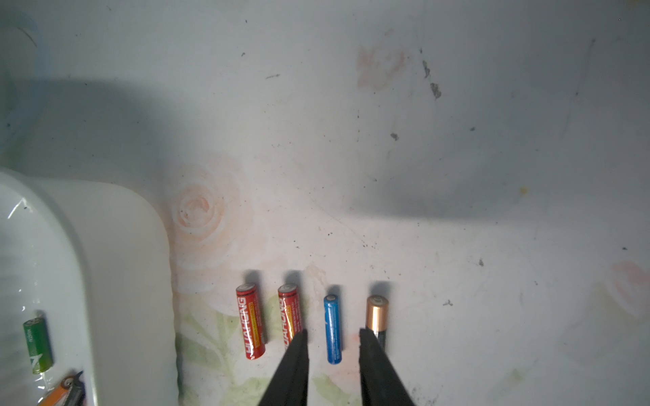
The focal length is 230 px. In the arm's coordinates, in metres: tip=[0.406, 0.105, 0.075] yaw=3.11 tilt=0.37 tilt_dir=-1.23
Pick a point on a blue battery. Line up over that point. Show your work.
Blue battery: at (332, 317)
Where the gripper would land: (339, 275)
Error right in the image ≈ -0.004 m
Error up in the image ≈ -0.024 m
Image right, in the arm's axes = (cos(yaw), sin(yaw)) = (cos(3.11), sin(3.11)) = (-1.000, 0.032)
Image up, in the arm's axes = (-sin(yaw), cos(yaw)) = (-0.032, -1.000)
Move = error right · image right + error up · image up = -0.004 · (-1.000, 0.032) + (-0.024) · (-0.032, -1.000) = (0.005, 0.024) m
New position = tip + move = (0.406, 0.105) + (0.005, 0.024) = (0.411, 0.129) m
Distance to move = √(0.005² + 0.024²) = 0.025 m
Lined up before moving (within 0.02 m)? 0.025 ≥ 0.02, so no
